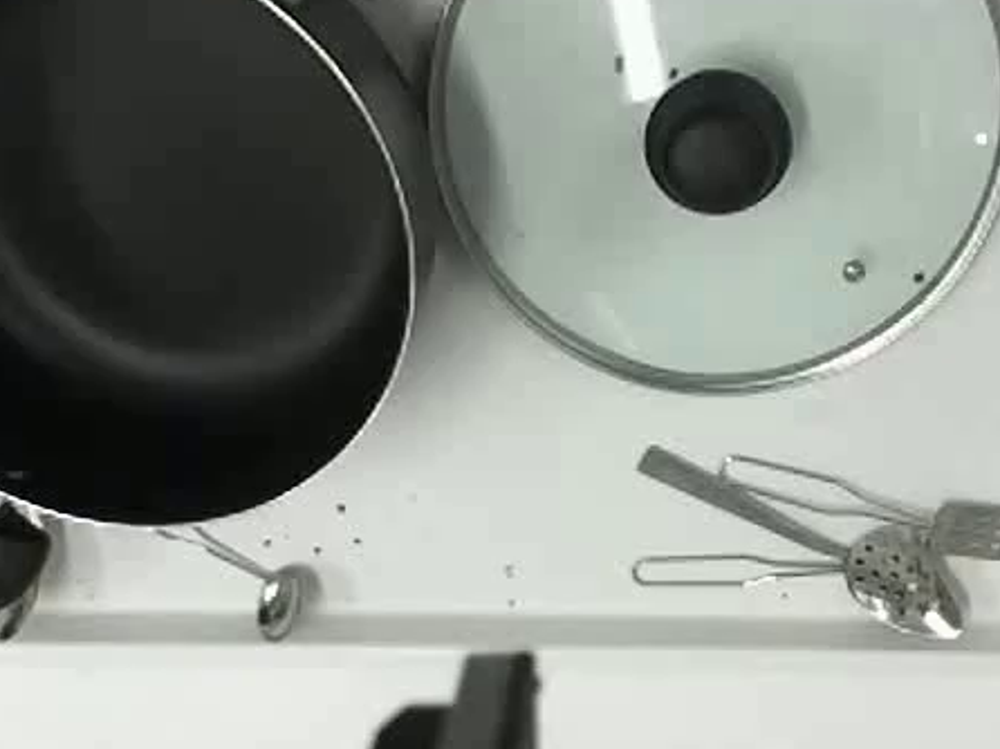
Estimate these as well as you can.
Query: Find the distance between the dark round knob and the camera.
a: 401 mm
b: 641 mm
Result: b
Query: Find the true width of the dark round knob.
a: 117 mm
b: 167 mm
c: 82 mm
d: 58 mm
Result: d
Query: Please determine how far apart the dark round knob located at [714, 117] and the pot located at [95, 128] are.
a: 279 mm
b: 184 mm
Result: a
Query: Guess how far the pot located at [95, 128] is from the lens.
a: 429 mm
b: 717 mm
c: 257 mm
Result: b
